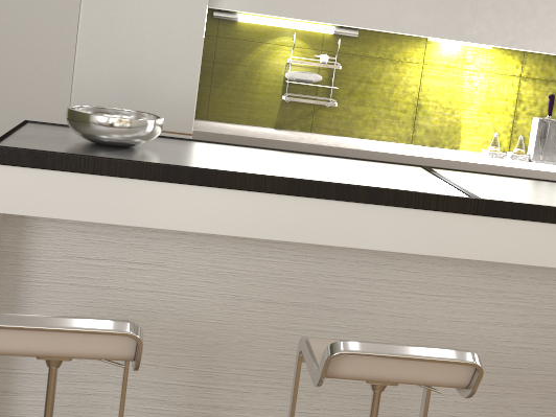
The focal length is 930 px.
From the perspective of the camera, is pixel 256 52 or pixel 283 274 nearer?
pixel 283 274

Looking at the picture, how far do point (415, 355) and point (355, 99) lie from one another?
2.53 metres

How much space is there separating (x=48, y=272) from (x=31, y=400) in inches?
16.9

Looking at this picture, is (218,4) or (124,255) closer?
(124,255)

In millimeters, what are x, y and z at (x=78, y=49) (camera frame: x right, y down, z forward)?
(-852, -681, 3962)

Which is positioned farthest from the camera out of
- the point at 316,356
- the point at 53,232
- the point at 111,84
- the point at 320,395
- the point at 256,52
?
the point at 256,52

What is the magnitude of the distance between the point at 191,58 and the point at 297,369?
1.81 meters

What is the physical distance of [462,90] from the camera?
4.65 metres

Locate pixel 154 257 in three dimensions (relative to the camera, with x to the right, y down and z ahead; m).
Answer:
(-0.40, 0.16, 3.01)

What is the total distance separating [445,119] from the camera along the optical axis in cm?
468

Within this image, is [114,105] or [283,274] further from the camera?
[114,105]

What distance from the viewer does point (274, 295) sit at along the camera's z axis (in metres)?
3.08

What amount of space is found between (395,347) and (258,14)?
94.0 inches

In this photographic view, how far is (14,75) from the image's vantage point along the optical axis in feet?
13.0

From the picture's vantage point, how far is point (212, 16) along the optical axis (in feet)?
14.6

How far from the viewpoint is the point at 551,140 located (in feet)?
15.1

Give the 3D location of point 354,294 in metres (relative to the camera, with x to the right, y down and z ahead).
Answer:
(0.26, 0.28, 3.11)

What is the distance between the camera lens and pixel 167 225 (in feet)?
9.14

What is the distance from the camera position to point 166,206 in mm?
2773

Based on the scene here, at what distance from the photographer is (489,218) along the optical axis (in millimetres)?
2892

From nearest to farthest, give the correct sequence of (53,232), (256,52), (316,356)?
(316,356) < (53,232) < (256,52)

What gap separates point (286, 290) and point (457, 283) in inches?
22.8

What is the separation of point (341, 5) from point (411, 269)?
5.10ft
